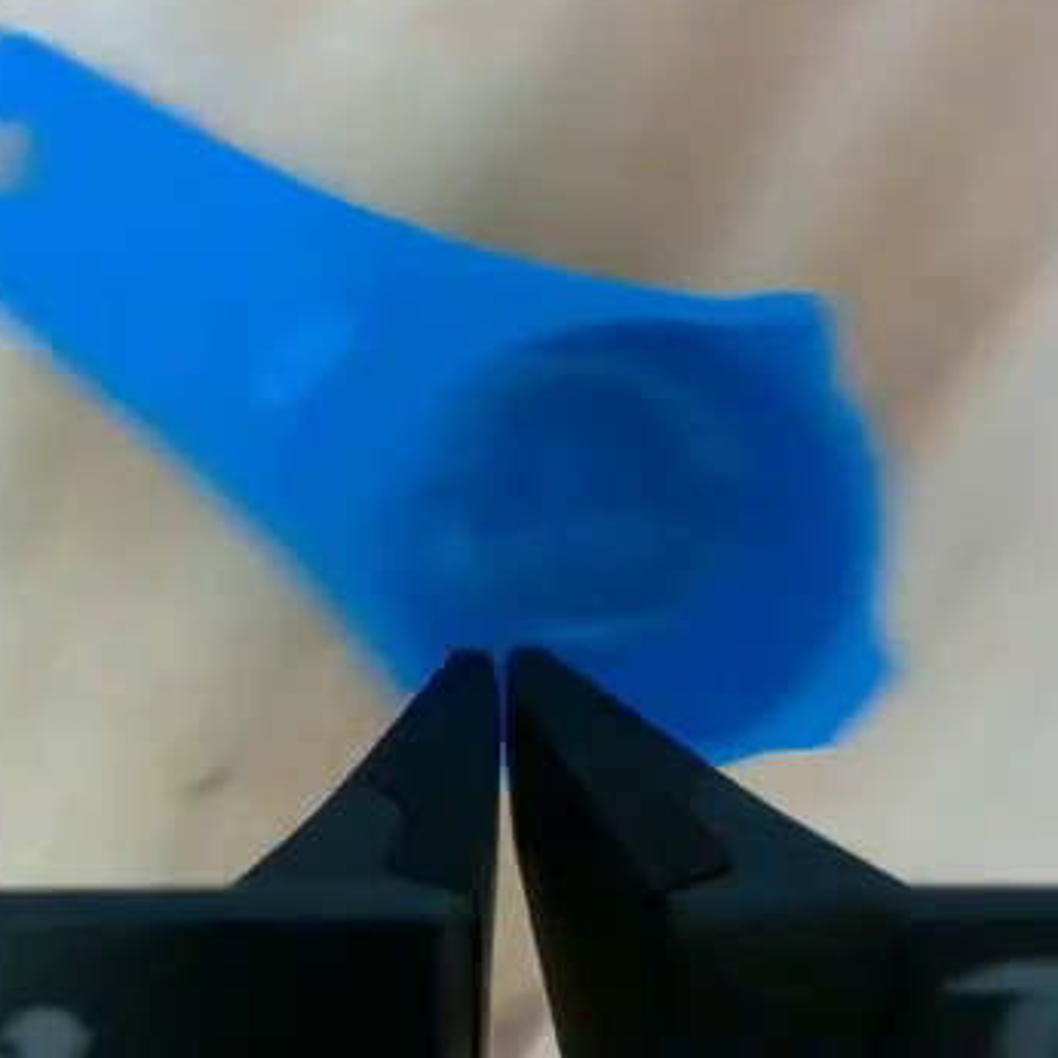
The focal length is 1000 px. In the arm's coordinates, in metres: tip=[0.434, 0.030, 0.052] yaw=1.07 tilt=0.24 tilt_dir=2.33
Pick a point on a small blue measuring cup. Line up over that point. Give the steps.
Small blue measuring cup: pixel (541, 449)
Spot straight below the gripper: (451, 610)
Gap right in the picture ≈ 0.013 m
Gap up in the picture ≈ 0.024 m
Picture right, in the arm's axes = (cos(yaw), sin(yaw)) = (cos(1.07), sin(1.07)) = (0.480, 0.877)
Picture up, in the arm's axes = (-sin(yaw), cos(yaw)) = (-0.877, 0.480)
Move = gap right × picture right + gap up × picture up = 0.013 × (0.480, 0.877) + 0.024 × (-0.877, 0.480) = (-0.015, 0.023) m
Goal = tip + move = (0.434, 0.030) + (-0.015, 0.023) = (0.419, 0.053) m
Distance to move = √((-0.015)² + 0.023²) = 0.027 m
Lined up before the move (within 0.02 m)? 0.027 ≥ 0.02, so no
